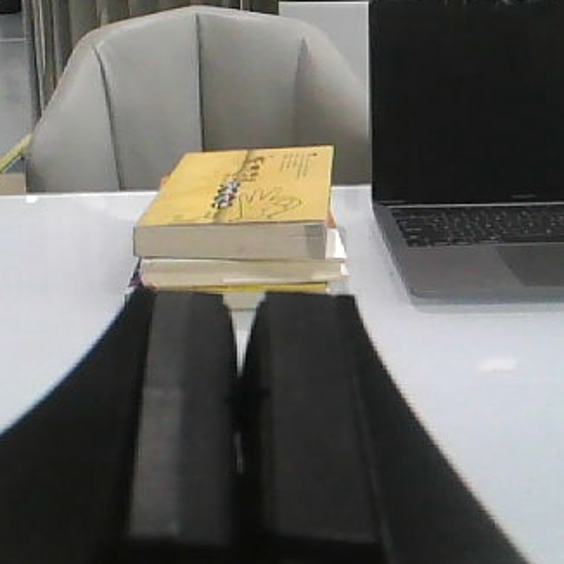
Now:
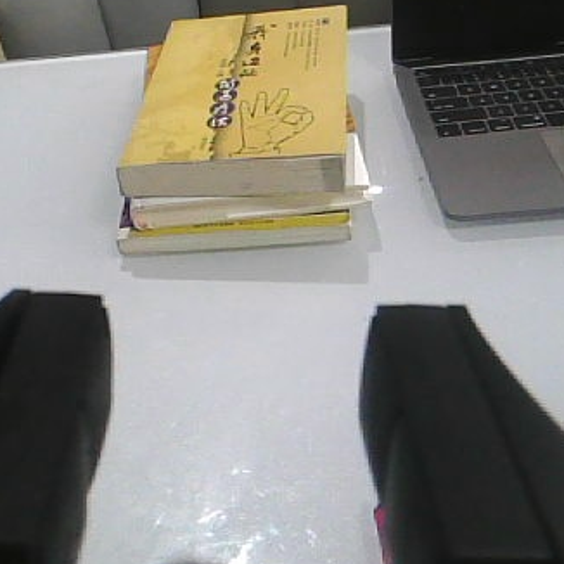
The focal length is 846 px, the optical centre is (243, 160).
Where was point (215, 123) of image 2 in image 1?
[218, 205]
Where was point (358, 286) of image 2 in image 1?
hidden
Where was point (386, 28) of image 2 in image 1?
[367, 186]
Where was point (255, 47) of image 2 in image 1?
[254, 167]
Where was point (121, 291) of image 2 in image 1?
hidden
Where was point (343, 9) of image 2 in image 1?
[330, 148]
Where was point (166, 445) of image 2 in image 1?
hidden
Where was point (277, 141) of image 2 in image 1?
[270, 213]
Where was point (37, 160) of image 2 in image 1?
[57, 252]
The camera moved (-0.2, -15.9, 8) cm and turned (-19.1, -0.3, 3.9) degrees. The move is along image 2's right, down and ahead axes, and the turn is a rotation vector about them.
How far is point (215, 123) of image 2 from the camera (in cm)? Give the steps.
Match in image 1: (218, 205)
Lens distortion: small
Corrected for the turn = (218, 205) rotated by (19.1, 0.3, -3.9) degrees = (215, -82)
Parallax in y = -82 - 123 = -205 px
Pixels from centre = -82 - 160 = -242 px
Depth = (focal length * move down - pixels from centre * move ahead) / parallax = (846 * (-15.9) - (-242) * 8) / (-205) = (-13451.4 - (-1936)) / (-205) = -11515.4 / (-205) = 56.2 cm
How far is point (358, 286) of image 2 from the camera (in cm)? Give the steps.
Match in image 1: hidden, so can't triangulate
Depth by eye ≈ 51.5 cm
